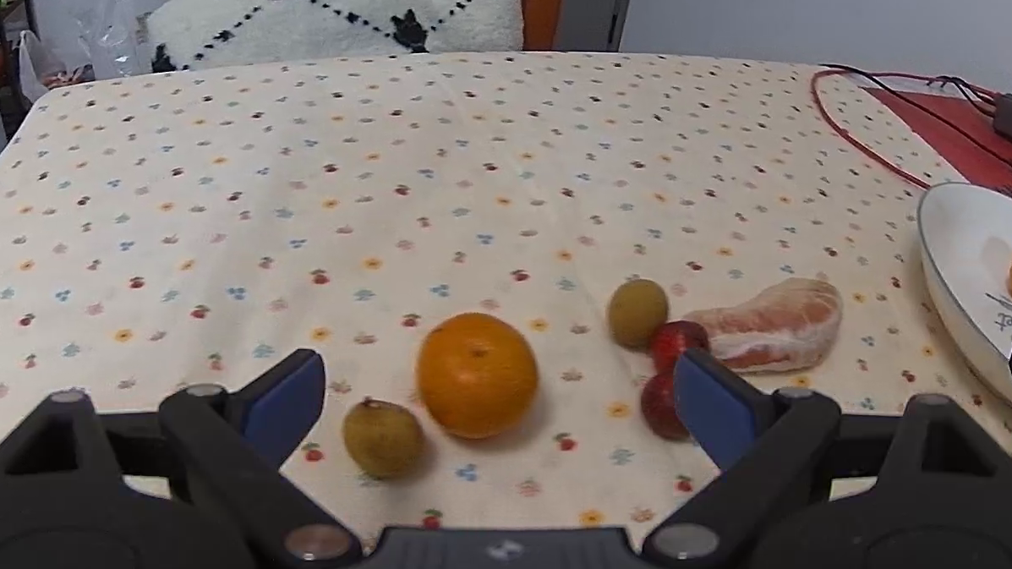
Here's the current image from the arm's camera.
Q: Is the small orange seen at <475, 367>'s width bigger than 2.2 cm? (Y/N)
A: Y
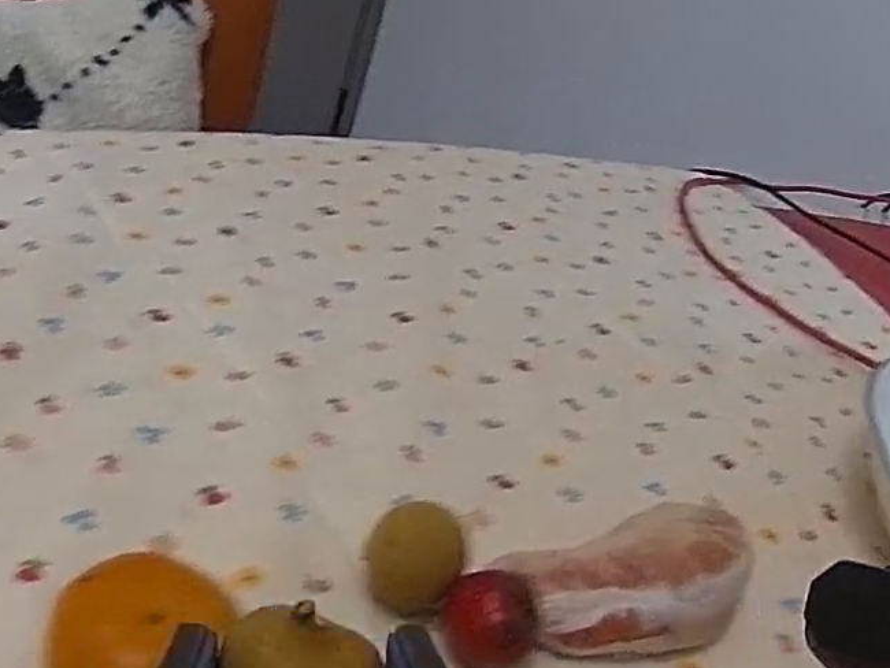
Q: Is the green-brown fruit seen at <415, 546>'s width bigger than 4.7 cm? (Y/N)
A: N
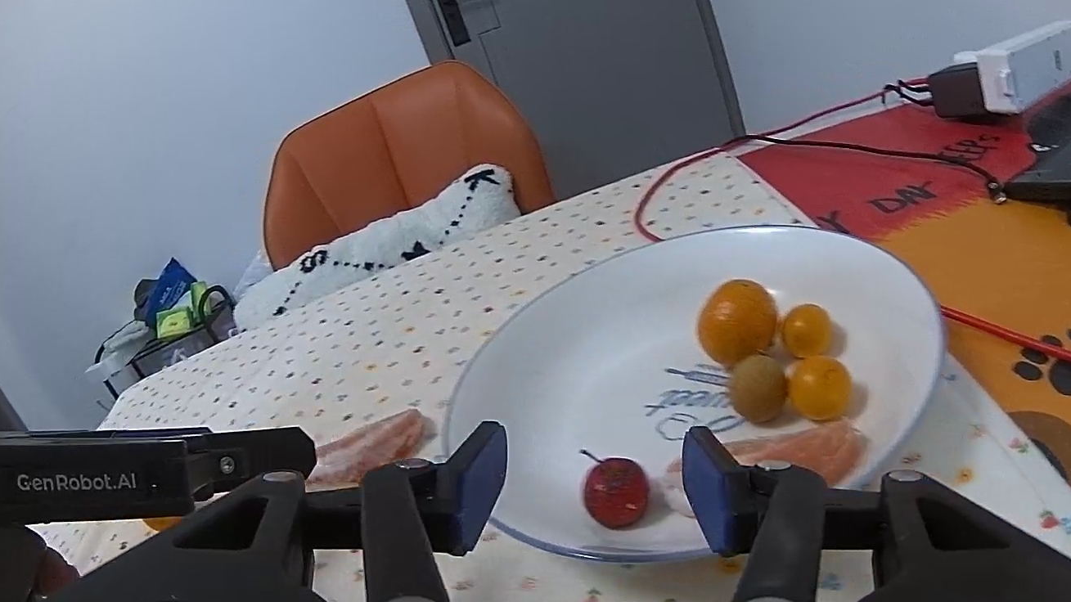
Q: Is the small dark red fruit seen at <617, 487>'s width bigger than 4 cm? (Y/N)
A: N
